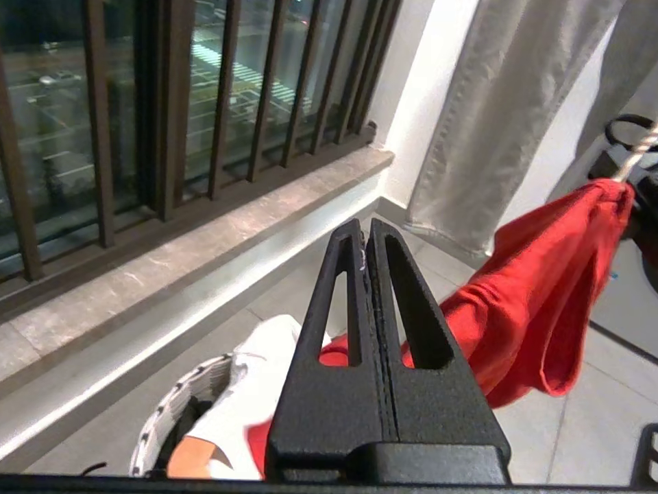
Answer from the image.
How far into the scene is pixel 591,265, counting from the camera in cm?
About 29.8 centimetres

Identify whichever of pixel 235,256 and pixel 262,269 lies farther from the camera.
Pixel 262,269

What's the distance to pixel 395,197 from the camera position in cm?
About 161.0 centimetres

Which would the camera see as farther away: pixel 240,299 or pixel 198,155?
Pixel 240,299

